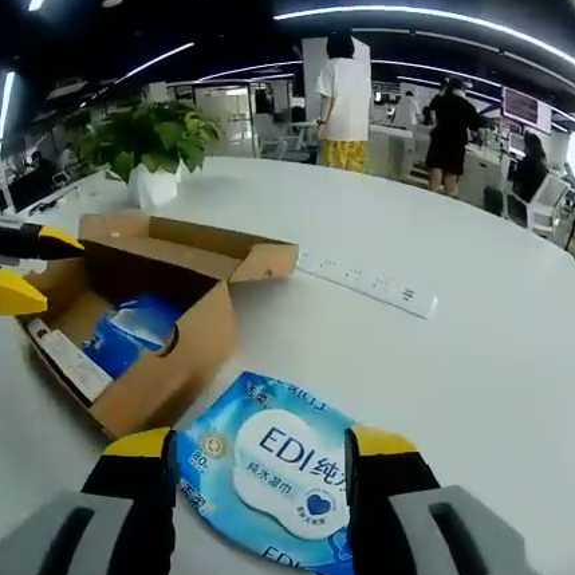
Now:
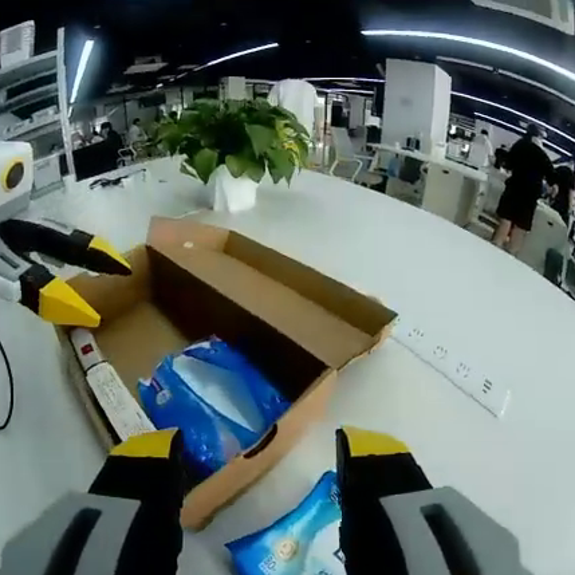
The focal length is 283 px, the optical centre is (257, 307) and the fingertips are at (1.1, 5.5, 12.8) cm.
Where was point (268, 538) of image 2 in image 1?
[192, 431]
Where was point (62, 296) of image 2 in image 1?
[9, 285]
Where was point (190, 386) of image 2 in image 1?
[121, 328]
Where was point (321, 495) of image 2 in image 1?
[238, 391]
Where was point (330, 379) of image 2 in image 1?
[222, 288]
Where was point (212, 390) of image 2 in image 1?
[138, 328]
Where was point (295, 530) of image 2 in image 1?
[218, 425]
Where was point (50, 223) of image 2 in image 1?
[0, 222]
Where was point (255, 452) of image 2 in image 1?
[166, 353]
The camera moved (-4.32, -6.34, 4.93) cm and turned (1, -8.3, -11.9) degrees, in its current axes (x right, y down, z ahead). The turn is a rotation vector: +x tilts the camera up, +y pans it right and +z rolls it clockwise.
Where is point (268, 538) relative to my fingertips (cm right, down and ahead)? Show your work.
Same point in image 1: (192, 431)
Lens distortion: too large to triangulate
Depth ≈ 13.4 cm
Right of the camera ≈ 0.7 cm
Down from the camera ≈ 14.5 cm
From the fingertips = (right, down, depth) - fingertips = (0.7, 14.5, 13.4) - (1.1, 5.5, 12.8) = (-0.4, 9.0, 0.6) cm
Between the fingers? no
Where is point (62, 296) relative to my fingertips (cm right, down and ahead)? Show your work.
Same point in image 1: (9, 285)
Lens distortion: too large to triangulate
Depth ≈ 16.1 cm
Right of the camera ≈ -13.4 cm
Down from the camera ≈ -0.7 cm
From the fingertips = (right, down, depth) - fingertips = (-13.4, -0.7, 16.1) - (1.1, 5.5, 12.8) = (-14.5, -6.2, 3.3) cm
Between the fingers? no
